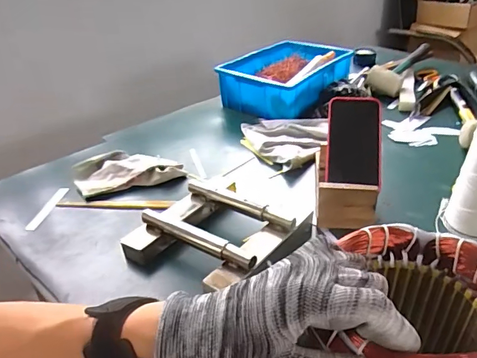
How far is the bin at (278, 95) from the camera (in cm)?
96.4
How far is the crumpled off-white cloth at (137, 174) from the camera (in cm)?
71.2
